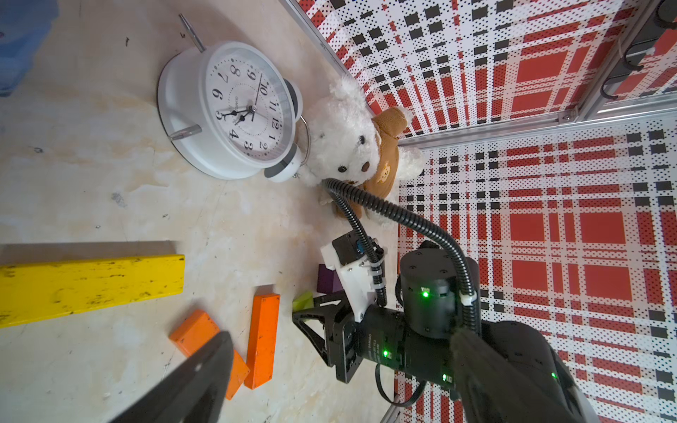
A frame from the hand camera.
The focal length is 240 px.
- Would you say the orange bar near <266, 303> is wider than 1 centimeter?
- Yes.
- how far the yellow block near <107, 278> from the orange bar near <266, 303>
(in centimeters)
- 14.7 centimeters.
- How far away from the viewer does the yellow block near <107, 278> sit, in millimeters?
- 156 millimeters.
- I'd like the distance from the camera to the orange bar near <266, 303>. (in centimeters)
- 27.3 centimeters.
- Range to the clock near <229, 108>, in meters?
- 0.202 meters.
